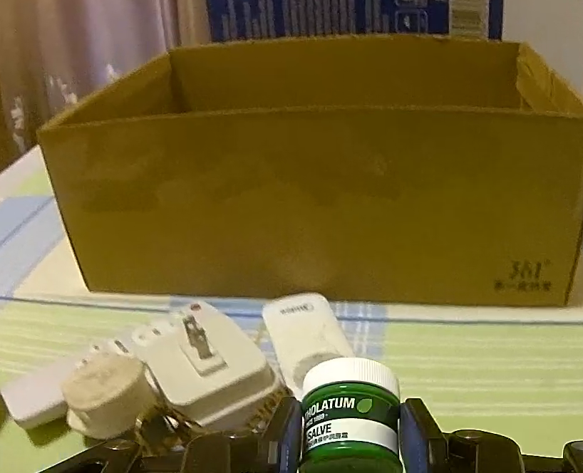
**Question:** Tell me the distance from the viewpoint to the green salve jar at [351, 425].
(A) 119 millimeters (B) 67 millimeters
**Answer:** A

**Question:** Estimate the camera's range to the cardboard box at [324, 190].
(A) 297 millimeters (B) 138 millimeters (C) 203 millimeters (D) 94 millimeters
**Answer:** A

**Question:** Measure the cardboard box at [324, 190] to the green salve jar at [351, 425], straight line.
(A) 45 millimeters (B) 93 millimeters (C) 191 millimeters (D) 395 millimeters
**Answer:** C

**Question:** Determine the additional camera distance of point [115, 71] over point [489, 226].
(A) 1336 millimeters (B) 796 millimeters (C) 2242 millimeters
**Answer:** A

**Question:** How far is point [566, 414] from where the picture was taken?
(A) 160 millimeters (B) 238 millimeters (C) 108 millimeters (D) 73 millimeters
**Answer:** B

